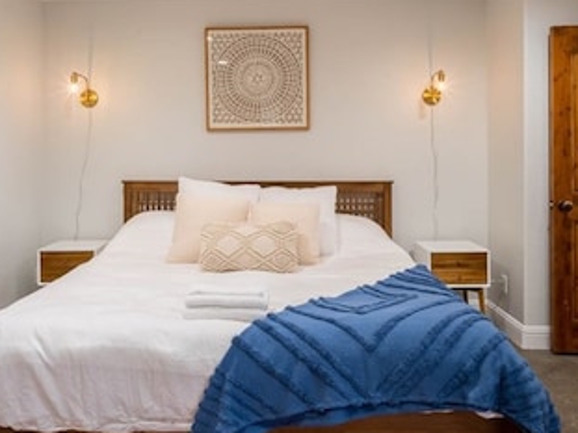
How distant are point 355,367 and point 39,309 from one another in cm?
124

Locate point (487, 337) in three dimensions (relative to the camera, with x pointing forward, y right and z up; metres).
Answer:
(1.94, 0.71, -0.43)

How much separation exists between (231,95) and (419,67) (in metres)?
1.48

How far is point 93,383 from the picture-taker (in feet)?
5.89

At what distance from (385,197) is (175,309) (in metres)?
2.25

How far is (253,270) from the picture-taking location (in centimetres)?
272

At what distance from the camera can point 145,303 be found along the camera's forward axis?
208 cm

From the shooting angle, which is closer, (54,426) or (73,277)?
(54,426)

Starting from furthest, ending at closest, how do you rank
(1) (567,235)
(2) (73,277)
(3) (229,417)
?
(1) (567,235)
(2) (73,277)
(3) (229,417)

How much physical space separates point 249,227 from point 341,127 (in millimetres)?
1443

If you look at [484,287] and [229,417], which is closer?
[229,417]

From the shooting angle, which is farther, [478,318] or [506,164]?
[506,164]

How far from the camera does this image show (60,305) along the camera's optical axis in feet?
6.57

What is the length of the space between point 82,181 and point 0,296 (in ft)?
3.41

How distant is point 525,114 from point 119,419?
2.98 meters

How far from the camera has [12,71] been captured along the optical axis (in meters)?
3.25

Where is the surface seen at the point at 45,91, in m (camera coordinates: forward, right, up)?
(3.73, -1.96, 1.00)

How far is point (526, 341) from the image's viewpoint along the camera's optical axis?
3.53m

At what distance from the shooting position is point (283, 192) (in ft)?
11.5

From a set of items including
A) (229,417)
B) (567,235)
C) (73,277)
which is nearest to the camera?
(229,417)

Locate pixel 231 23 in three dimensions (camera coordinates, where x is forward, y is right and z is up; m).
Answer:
(3.76, -0.47, 1.53)

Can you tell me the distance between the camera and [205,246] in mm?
2781

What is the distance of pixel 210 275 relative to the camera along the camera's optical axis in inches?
103
